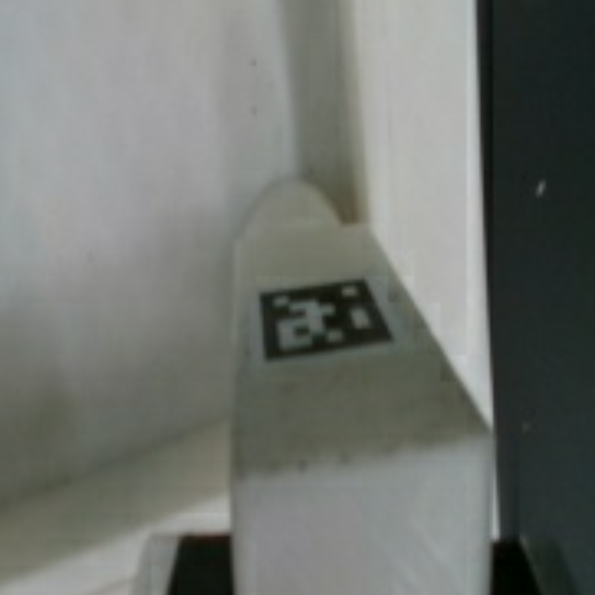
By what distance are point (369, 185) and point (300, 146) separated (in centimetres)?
2.9

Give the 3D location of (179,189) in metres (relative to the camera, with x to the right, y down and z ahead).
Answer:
(-0.032, -0.016, 0.140)

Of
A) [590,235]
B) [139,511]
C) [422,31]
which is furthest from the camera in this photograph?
[590,235]

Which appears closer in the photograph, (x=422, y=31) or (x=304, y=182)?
(x=422, y=31)

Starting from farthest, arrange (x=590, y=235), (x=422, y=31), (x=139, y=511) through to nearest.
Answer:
1. (x=590, y=235)
2. (x=139, y=511)
3. (x=422, y=31)

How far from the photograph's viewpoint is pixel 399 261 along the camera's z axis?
12.1 centimetres

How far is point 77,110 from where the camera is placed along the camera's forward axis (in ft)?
0.443

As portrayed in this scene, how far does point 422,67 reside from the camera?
114mm

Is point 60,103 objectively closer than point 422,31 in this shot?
No

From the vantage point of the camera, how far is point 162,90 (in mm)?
135

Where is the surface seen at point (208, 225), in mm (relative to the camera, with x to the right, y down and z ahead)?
(-24, -11, 142)

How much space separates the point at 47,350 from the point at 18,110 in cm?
3.7

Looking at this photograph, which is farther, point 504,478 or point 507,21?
point 504,478

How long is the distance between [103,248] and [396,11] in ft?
0.275

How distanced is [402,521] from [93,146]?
107 mm

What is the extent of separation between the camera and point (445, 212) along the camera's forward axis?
12.0 centimetres

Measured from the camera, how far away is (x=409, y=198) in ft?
0.390

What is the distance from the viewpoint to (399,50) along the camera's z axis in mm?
113

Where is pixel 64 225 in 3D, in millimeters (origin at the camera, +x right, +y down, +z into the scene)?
(-62, -11, 140)

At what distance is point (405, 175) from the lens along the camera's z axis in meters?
0.118

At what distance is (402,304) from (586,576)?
0.132 m

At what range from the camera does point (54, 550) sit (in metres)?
0.132

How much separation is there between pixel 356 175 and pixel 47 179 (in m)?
0.080
